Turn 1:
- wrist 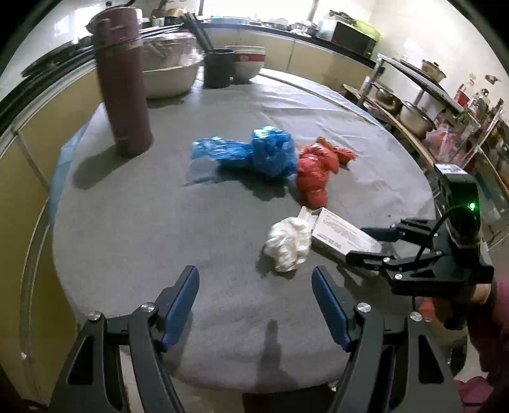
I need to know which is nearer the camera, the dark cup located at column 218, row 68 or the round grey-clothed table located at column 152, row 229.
The round grey-clothed table
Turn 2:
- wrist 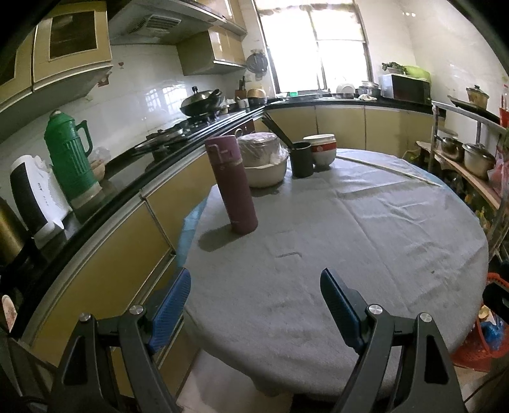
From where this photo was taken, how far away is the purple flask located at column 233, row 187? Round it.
15 inches
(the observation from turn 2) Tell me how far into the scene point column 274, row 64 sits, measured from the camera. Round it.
62 inches
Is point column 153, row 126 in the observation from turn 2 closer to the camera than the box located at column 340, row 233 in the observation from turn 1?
No
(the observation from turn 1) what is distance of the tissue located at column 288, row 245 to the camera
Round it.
7 inches
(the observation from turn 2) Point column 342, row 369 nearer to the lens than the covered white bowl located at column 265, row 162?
Yes
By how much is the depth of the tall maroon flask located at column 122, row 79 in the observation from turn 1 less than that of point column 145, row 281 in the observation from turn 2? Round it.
13 inches
